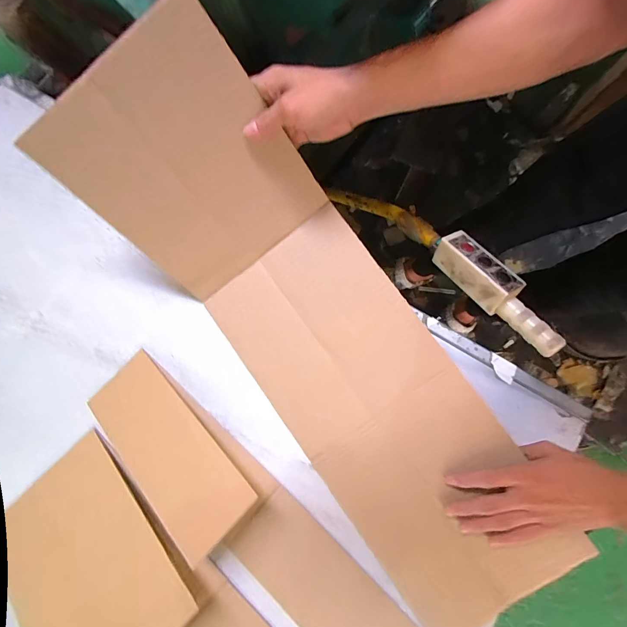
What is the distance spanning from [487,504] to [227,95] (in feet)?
1.79

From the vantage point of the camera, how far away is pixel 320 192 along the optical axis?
445 millimetres

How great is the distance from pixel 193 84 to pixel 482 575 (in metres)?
0.64

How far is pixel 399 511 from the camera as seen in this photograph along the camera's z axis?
1.407 feet

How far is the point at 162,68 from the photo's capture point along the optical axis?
0.33 metres

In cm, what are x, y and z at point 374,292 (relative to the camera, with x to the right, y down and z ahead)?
(8.1, -2.7, 45.2)

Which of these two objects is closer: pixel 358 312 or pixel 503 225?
pixel 358 312

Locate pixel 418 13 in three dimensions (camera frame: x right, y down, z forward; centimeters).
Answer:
(17.9, -50.8, 57.8)

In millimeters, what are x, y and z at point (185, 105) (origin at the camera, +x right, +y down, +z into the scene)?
(-134, -218, 359)

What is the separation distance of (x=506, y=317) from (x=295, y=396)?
29.6 cm

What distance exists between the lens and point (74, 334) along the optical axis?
1.587ft

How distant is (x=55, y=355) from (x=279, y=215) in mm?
373

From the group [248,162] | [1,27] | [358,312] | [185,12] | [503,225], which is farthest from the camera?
[1,27]

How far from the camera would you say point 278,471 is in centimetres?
45.0

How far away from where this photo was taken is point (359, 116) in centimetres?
36.1

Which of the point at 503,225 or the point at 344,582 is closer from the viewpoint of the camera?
the point at 344,582

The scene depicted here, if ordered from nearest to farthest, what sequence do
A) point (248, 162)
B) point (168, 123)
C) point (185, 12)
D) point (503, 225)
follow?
point (185, 12)
point (168, 123)
point (248, 162)
point (503, 225)

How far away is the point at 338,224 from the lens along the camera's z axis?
0.46 metres

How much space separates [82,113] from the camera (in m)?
0.33

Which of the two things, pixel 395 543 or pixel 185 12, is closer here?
pixel 185 12

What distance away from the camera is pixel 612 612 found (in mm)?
1158

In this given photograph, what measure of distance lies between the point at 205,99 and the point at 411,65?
0.21 m

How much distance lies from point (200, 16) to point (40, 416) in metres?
0.53
